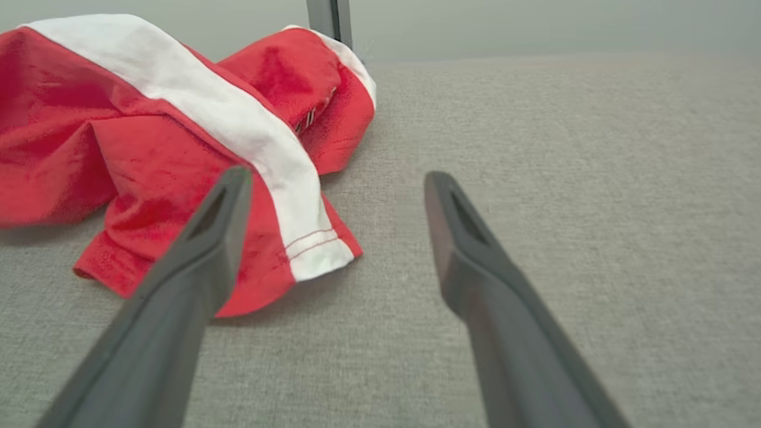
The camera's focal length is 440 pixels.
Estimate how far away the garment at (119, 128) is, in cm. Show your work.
True size ≈ 13.6 cm
Edge pixels: (108, 286), (128, 15)
Size in pixels = √((128 - 108)² + (286 - 15)²) = 272 px
Depth = focal length · true size / size in pixels = 440 · 13.6 / 272 = 22.0 cm
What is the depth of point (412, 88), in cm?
35.4
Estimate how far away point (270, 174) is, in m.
0.21
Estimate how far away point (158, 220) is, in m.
0.21
